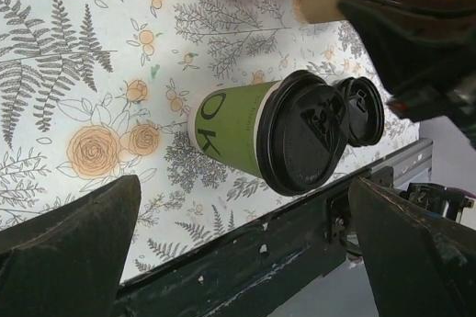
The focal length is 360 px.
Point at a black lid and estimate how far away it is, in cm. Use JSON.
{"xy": [303, 124], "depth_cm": 25.2}
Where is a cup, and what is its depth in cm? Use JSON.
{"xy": [280, 131], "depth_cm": 23.8}
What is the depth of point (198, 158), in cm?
33.8
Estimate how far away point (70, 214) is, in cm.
9.9
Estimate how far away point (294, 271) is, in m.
0.467
